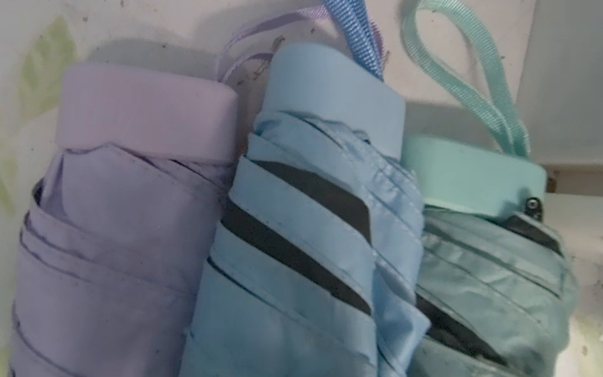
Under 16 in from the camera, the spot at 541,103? yes
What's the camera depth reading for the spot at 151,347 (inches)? 4
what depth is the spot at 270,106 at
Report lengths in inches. 5
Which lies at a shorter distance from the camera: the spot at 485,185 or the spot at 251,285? spot at 251,285
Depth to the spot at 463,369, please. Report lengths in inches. 5
